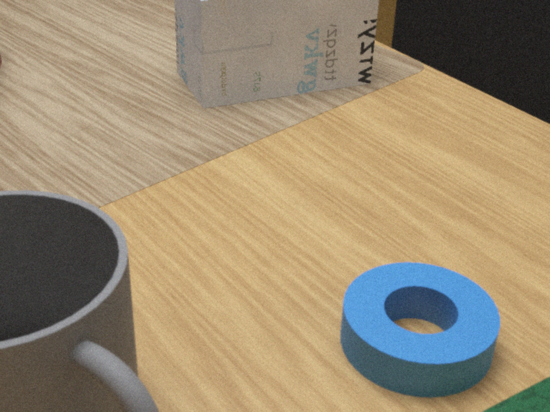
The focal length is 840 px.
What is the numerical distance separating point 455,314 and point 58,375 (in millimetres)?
177

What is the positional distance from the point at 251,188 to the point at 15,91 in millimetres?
201

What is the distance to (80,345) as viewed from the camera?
268 millimetres

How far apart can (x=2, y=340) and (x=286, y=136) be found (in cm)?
23.4

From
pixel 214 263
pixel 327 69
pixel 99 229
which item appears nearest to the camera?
pixel 99 229

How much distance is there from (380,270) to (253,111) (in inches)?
8.11

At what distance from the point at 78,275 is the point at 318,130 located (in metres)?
0.237

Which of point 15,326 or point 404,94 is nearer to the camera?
point 15,326

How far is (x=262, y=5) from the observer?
534 millimetres

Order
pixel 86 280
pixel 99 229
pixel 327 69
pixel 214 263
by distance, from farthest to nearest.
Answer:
pixel 327 69 → pixel 214 263 → pixel 86 280 → pixel 99 229

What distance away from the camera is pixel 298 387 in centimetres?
34.8

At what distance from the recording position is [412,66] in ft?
2.058

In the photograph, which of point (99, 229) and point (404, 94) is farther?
point (404, 94)

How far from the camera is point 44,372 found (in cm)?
26.4

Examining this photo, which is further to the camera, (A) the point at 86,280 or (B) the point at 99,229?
(A) the point at 86,280

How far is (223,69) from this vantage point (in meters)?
0.548

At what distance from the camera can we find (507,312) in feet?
1.285

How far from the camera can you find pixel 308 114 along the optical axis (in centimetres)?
55.6

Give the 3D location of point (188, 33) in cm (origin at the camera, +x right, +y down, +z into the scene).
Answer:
(-5.7, -11.4, 55.7)

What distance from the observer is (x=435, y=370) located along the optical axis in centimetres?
33.7

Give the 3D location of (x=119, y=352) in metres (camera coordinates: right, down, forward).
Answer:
(-0.054, 0.051, 0.292)

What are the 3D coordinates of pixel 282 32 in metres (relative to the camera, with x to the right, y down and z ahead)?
(0.005, -0.114, 0.549)

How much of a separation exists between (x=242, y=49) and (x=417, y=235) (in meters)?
0.183
